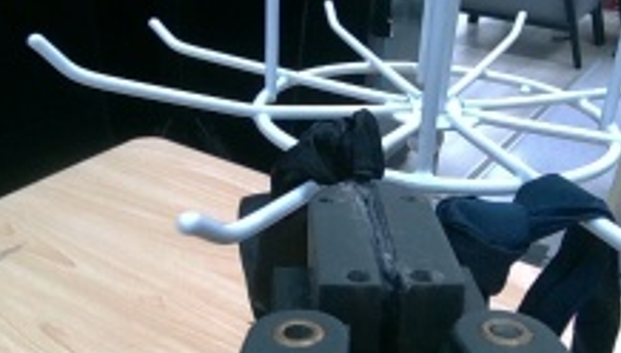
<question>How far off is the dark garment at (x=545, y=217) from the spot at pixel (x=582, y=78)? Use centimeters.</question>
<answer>302.6 cm.</answer>
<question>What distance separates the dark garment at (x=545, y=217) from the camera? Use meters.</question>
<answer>0.119 m.</answer>
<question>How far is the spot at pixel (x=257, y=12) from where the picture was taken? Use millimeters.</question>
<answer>1400 mm.</answer>
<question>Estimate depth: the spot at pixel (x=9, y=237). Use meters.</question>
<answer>0.468 m.</answer>
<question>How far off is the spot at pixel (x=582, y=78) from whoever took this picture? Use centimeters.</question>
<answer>285.5 cm.</answer>
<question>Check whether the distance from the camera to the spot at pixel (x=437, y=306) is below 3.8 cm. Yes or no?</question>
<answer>No.</answer>
